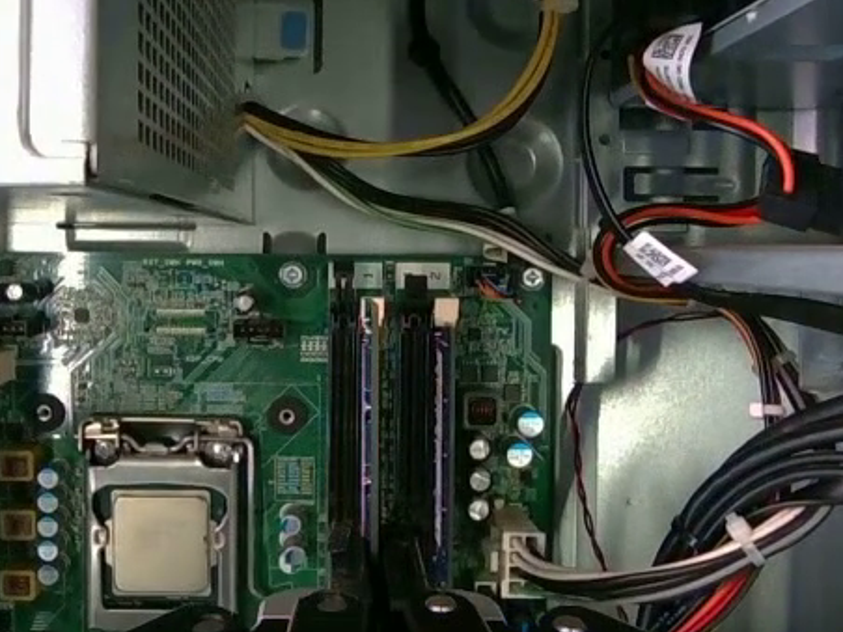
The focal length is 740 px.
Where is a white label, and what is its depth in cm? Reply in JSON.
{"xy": [649, 252], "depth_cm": 15.3}
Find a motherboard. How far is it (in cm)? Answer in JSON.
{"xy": [49, 450], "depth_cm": 22.8}
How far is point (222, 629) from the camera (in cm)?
10.1
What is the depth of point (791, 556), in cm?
24.4
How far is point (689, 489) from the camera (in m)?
0.239
